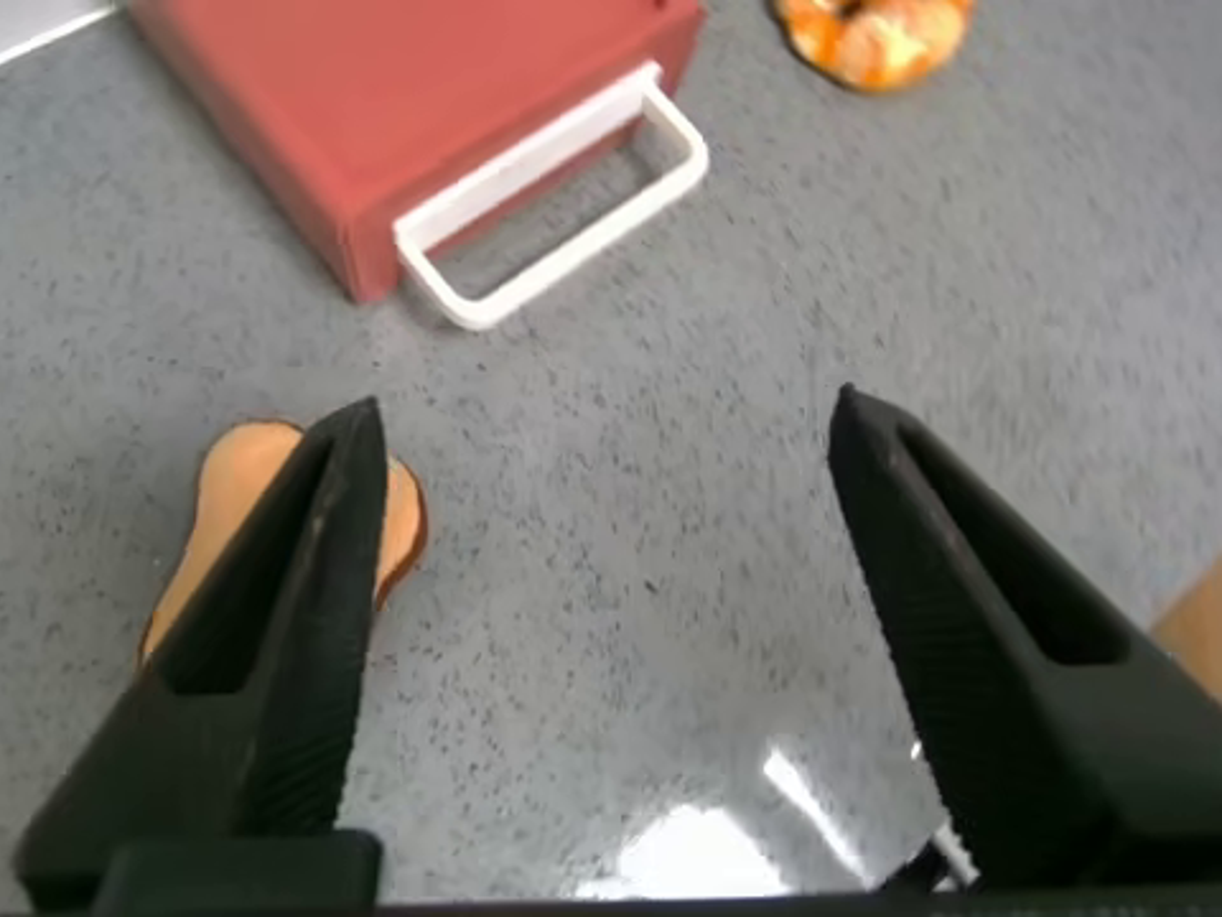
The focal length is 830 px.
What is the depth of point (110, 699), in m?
0.332
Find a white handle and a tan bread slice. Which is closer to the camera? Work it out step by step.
White handle: pixel (630, 100), depth ≈ 38.2 cm
Tan bread slice: pixel (245, 457), depth ≈ 34.2 cm
Comparison: 34.2 < 38.2
Closer: tan bread slice
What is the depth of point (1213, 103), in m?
0.484
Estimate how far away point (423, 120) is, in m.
0.338
